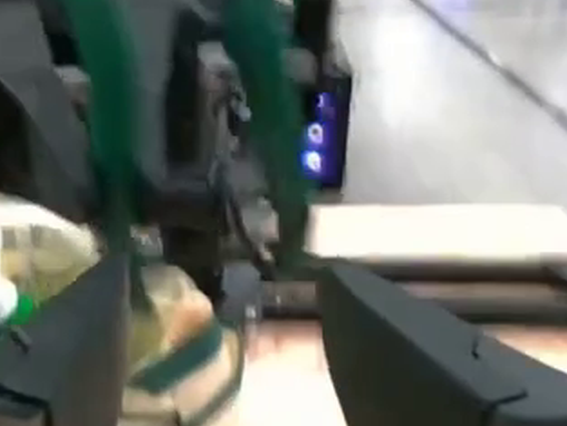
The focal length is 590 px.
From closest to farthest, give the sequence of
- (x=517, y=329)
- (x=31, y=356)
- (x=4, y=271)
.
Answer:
(x=31, y=356) < (x=4, y=271) < (x=517, y=329)

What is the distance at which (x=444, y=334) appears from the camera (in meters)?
0.08

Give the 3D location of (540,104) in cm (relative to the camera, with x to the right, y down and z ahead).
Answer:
(130.1, -56.9, 329.2)

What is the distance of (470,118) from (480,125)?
0.09m

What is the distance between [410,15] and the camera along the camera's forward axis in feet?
15.37

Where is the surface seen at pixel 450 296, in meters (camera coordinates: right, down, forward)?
(0.142, 0.072, 0.555)

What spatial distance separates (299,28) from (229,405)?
0.21 metres

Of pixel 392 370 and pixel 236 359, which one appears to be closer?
pixel 392 370

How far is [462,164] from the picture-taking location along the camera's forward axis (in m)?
2.69

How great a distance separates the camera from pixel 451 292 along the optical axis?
563 mm

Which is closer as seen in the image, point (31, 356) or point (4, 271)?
point (31, 356)

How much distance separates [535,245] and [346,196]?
1.80 m

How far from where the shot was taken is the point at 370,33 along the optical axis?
14.442 ft

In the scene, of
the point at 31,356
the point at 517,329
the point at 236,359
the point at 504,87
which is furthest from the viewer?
the point at 504,87

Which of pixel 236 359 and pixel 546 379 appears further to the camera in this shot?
pixel 236 359

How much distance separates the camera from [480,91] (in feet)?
11.26

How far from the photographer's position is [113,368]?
88 mm

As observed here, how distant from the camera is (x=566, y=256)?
0.61m

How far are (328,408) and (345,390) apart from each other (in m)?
0.38

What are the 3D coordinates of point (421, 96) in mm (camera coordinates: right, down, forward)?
(731, -640, 3375)

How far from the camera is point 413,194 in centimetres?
246.0

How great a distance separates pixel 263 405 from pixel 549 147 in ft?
8.88

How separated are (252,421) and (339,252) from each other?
0.713 ft
